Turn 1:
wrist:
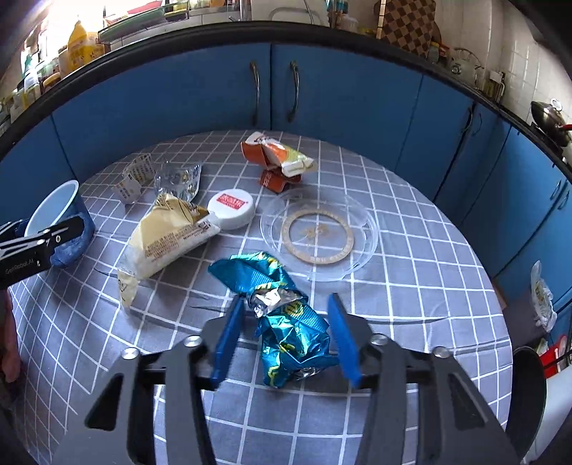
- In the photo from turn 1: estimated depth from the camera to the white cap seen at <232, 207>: 17.0 centimetres
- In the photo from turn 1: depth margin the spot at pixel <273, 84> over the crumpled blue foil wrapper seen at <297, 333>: 19.6 centimetres
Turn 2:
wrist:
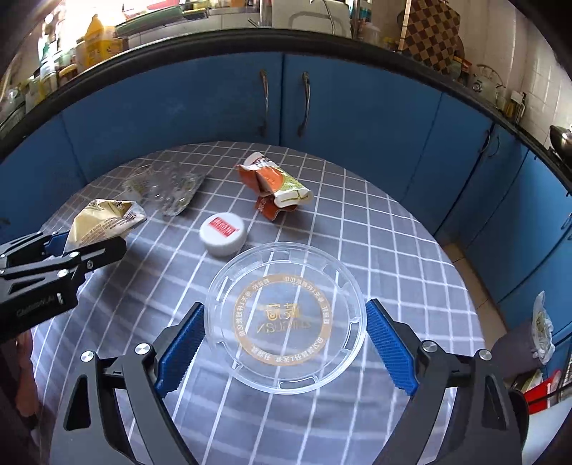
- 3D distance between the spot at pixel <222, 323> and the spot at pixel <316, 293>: 5.8 centimetres
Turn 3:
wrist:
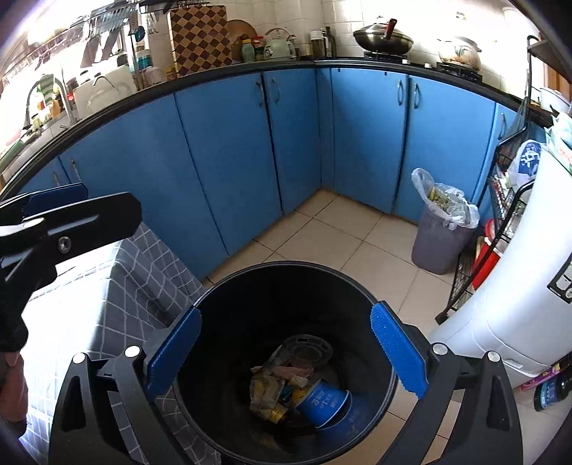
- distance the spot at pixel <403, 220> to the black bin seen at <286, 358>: 100.2 centimetres
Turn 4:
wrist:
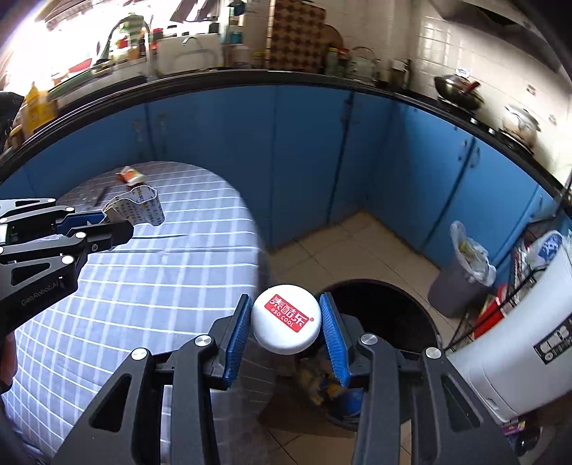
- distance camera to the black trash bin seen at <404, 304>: 30.3 centimetres
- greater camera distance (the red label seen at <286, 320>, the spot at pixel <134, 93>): the spot at pixel <134, 93>
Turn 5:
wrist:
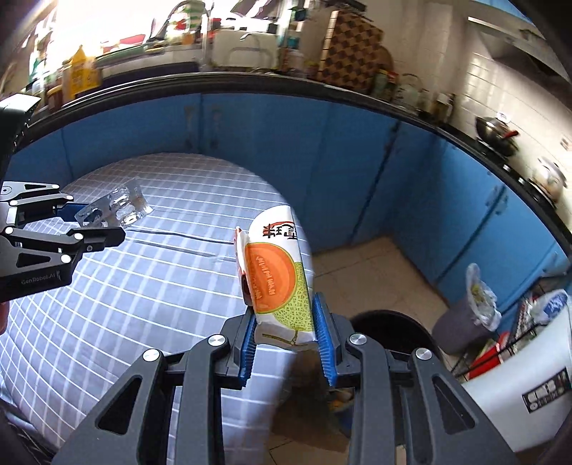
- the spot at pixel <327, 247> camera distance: 112.4 centimetres
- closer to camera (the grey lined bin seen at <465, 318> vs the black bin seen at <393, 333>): the black bin
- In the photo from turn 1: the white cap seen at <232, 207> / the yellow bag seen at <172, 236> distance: 5.9 centimetres
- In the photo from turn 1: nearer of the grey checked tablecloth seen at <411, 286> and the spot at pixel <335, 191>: the grey checked tablecloth seen at <411, 286>
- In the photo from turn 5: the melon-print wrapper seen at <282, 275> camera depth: 11.1 centimetres
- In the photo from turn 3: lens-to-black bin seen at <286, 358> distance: 37.4 centimetres
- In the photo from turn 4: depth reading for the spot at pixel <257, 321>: 11.2 centimetres
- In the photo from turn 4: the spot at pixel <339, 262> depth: 105.8 centimetres
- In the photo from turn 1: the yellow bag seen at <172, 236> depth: 12.5 centimetres
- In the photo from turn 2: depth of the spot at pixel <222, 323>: 11.3 centimetres
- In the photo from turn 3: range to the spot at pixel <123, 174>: 47.1 centimetres
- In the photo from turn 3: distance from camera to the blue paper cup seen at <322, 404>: 26.7 centimetres
